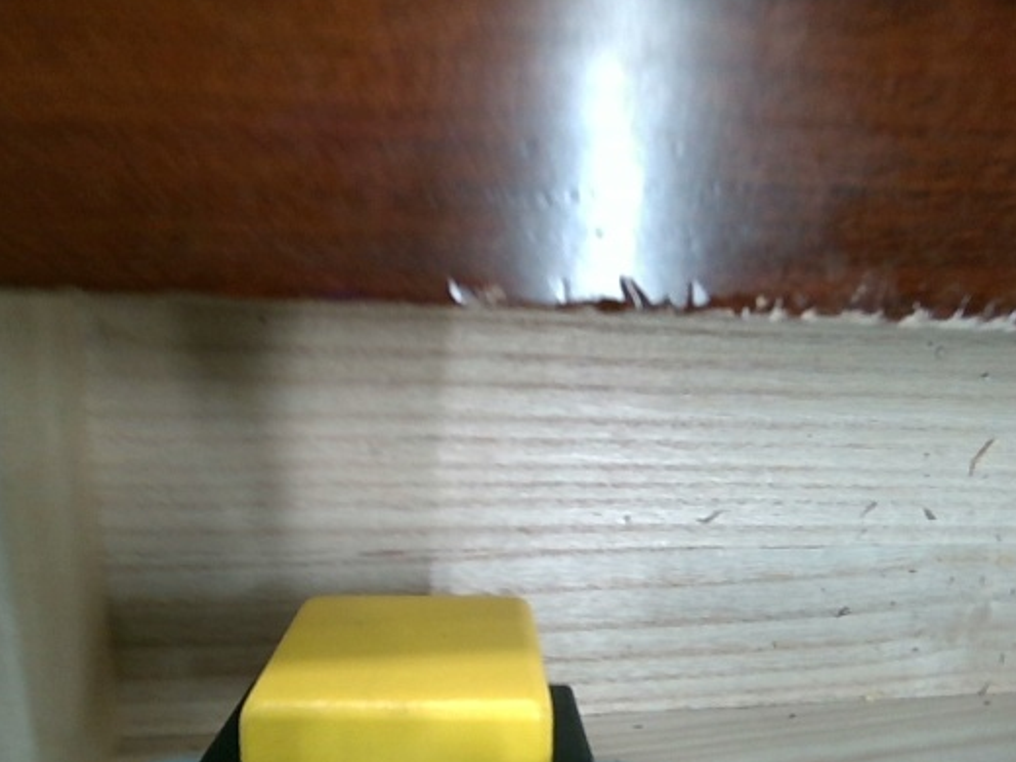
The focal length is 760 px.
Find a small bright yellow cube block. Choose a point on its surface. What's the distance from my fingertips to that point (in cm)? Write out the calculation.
Where the fingertips would meet: pixel (416, 725), depth: about 16.4 cm
Small bright yellow cube block: pixel (397, 716), depth: about 11.7 cm
Ahead = object depth - fingertip depth = 11.7 - 16.4 = -4.7 cm
Right of the fingertips: about 0.0 cm
Down from the fingertips: about -1.9 cm
Straight-line distance = sqrt(ahead^2 + right^2 + down^2) = sqrt((-4.7)^2 + 0.0^2 + (-1.9)^2) = 5.1 cm
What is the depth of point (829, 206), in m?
0.117
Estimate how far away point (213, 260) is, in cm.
10.7
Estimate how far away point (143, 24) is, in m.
0.099
